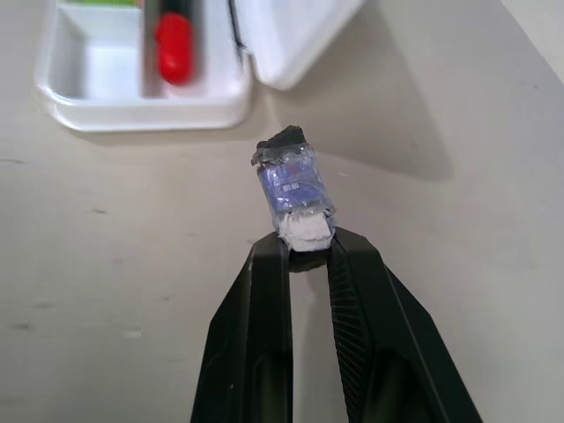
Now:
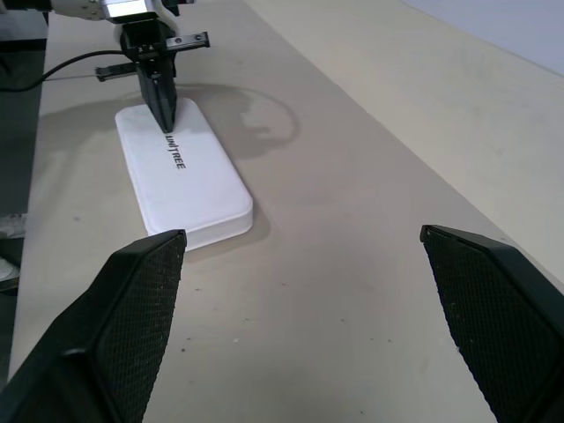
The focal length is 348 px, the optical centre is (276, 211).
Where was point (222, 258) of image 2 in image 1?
[170, 163]
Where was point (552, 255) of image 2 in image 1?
out of view
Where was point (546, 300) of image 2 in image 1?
on the gripper
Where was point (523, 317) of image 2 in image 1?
on the gripper
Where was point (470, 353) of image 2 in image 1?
on the gripper
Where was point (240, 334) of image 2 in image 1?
[146, 323]
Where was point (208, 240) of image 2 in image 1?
[153, 123]
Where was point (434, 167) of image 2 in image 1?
out of view
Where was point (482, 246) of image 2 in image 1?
on the gripper
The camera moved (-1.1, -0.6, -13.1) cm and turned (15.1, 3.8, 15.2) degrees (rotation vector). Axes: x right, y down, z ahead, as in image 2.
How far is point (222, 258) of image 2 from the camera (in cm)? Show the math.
In image 1: (170, 163)
Lens distortion: small
Without the rotation = (170, 163) rotated by (-15.1, -3.8, -15.2) degrees = (146, 288)
Disparity in x = 146 - 222 = -76 px
Pixels from centre = 146 - 276 = -130 px
Depth = (focal length · move right - pixels from centre · move ahead) / disparity = (348 · (-1.1) - (-130) · (-13.1)) / (-76) = (-382.8 - 1703) / (-76) = -2085.8 / (-76) = 27.4 cm
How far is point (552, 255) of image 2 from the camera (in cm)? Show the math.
In image 1: out of view, so can't triangulate
Depth by eye ≈ 29.8 cm
